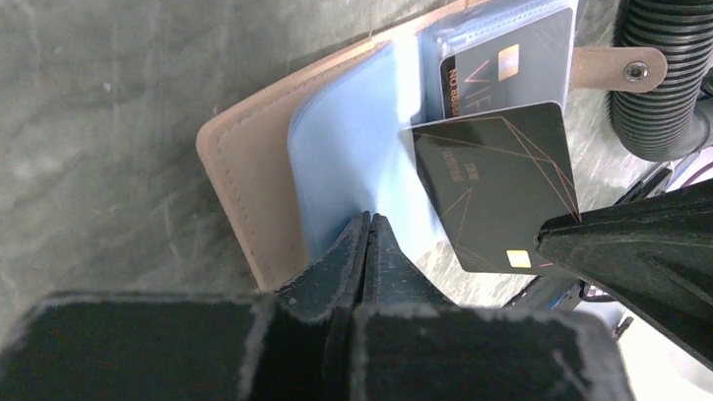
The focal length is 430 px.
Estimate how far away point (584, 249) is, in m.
0.149
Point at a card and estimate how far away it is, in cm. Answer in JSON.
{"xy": [493, 160], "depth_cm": 14.7}
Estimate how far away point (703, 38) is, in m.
0.224
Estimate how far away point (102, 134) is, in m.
0.088
